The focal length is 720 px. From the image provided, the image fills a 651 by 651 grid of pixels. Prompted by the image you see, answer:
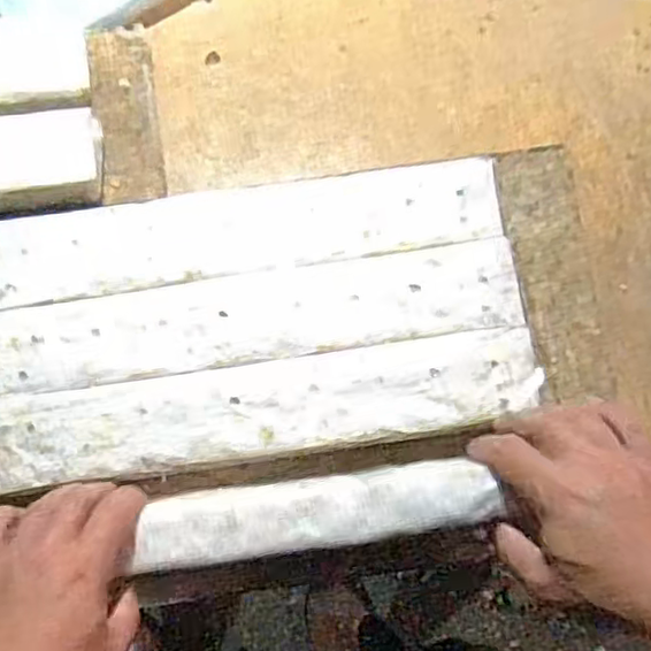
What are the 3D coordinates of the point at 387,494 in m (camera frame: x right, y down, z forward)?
(0.036, 0.104, 0.435)

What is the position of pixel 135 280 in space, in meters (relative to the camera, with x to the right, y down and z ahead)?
(-0.136, -0.030, 0.508)

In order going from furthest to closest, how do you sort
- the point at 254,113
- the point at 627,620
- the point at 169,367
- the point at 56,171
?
1. the point at 254,113
2. the point at 56,171
3. the point at 169,367
4. the point at 627,620

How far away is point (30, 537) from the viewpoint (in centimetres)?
38.0

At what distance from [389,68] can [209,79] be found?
0.492ft

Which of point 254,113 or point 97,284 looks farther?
point 254,113

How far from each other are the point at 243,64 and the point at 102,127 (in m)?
0.138

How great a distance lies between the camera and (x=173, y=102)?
0.622 metres

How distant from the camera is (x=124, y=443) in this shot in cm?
45.8

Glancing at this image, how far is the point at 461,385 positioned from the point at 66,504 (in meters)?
0.260

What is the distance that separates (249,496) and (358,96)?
36.9 cm

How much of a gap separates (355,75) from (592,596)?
0.455 metres

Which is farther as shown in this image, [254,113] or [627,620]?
[254,113]

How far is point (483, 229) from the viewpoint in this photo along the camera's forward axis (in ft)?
1.724

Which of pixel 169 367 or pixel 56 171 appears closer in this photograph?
pixel 169 367

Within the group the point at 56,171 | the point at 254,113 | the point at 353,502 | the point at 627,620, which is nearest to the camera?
the point at 627,620

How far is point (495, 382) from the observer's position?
475mm

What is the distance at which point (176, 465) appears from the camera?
0.457 m

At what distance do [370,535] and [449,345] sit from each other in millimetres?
140

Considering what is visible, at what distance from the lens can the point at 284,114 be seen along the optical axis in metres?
0.639

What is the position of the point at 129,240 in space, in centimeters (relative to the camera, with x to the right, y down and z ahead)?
(-14.2, -5.8, 51.6)

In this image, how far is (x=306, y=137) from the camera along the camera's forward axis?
0.635 metres

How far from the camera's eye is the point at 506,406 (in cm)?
46.5
